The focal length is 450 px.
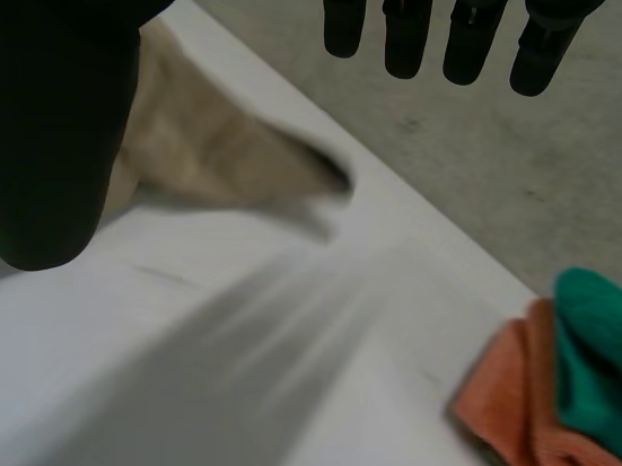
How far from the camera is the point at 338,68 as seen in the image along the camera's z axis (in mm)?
714

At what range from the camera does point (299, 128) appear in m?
0.61

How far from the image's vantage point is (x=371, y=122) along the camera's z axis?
0.71 m

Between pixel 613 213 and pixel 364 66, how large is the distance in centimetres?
42.1

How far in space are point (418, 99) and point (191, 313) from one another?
0.53 meters

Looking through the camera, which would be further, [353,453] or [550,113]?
[550,113]

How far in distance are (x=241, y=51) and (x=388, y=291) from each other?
1.687ft

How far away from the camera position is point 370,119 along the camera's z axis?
0.71 meters

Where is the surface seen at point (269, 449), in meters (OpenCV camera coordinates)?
(-0.021, 0.111, 0.227)

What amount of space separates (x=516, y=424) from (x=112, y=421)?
0.799 ft

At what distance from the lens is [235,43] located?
0.75m

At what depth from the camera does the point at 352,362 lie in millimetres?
310

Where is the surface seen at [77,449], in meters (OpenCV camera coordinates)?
(-0.094, 0.088, 0.181)

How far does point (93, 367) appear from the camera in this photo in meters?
0.21

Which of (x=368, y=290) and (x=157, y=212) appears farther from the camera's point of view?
(x=368, y=290)

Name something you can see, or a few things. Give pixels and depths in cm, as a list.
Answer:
- folded teal cloth (621, 360): 25.2 cm

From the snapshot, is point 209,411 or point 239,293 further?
point 239,293

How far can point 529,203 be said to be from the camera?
642 mm
